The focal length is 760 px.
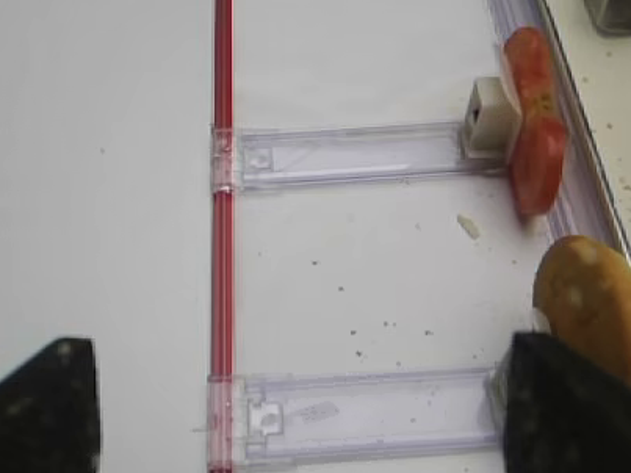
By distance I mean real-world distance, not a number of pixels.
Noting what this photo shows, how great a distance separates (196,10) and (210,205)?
0.475ft

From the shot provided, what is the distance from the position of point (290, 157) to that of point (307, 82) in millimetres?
54

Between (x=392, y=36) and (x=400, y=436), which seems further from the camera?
(x=392, y=36)

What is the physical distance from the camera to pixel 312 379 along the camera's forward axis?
0.343m

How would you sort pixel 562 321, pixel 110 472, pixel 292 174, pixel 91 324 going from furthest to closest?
pixel 292 174
pixel 91 324
pixel 110 472
pixel 562 321

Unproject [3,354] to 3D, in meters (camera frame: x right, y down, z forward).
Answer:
(-0.143, 0.054, 0.352)

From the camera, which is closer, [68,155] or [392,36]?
[68,155]

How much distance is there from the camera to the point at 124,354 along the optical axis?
1.150 feet

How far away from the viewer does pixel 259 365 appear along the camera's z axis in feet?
1.137

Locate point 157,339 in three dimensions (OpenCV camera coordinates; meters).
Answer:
(-0.073, 0.047, 0.354)

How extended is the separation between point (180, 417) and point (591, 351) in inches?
6.74

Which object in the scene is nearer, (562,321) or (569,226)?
(562,321)

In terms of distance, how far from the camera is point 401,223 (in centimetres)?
38.3

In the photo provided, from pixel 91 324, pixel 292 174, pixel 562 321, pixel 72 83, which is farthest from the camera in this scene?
pixel 72 83

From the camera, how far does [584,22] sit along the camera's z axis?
450 millimetres

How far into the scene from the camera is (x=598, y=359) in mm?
268

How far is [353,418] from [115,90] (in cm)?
23.0

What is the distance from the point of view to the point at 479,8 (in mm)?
459

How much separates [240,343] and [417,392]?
82 millimetres

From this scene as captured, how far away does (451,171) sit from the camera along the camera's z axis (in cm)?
39.9

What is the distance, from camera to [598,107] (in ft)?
1.370

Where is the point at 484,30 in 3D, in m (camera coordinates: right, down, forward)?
(0.099, -0.121, 0.450)

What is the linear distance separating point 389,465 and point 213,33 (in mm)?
269
